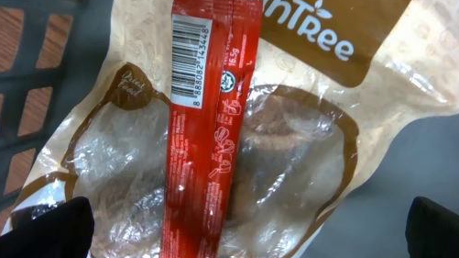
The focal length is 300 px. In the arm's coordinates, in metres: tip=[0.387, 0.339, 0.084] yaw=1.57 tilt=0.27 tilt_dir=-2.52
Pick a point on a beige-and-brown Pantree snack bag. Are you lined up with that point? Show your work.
Beige-and-brown Pantree snack bag: at (388, 28)
Going straight down, the gripper lands at: (255, 170)
Offset right in the picture ≈ 0.050 m
Offset up in the picture ≈ 0.059 m
Picture right, in the arm's axes = (cos(yaw), sin(yaw)) = (cos(1.57), sin(1.57)) = (0.001, 1.000)
Picture up, in the arm's axes = (-sin(yaw), cos(yaw)) = (-1.000, 0.001)
Move = offset right × picture right + offset up × picture up = 0.050 × (0.001, 1.000) + 0.059 × (-1.000, 0.001) = (-0.059, 0.050) m
Target = tip + move = (0.387, 0.339) + (-0.059, 0.050) = (0.328, 0.389) m
Length of the move = √((-0.059)² + 0.050²) = 0.077 m
Lined up (within 0.02 m)? 0.077 ≥ 0.02, so no
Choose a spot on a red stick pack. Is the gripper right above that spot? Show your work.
Red stick pack: at (216, 19)
Going straight down, the gripper lands at: (255, 170)
Offset right in the picture ≈ -0.013 m
Offset up in the picture ≈ 0.061 m
Picture right, in the arm's axes = (cos(yaw), sin(yaw)) = (cos(1.57), sin(1.57)) = (0.001, 1.000)
Picture up, in the arm's axes = (-sin(yaw), cos(yaw)) = (-1.000, 0.001)
Move = offset right × picture right + offset up × picture up = -0.013 × (0.001, 1.000) + 0.061 × (-1.000, 0.001) = (-0.061, -0.013) m
Target = tip + move = (0.387, 0.339) + (-0.061, -0.013) = (0.326, 0.326) m
Length of the move = √((-0.061)² + (-0.013)²) = 0.062 m
Lined up (within 0.02 m)? 0.062 ≥ 0.02, so no
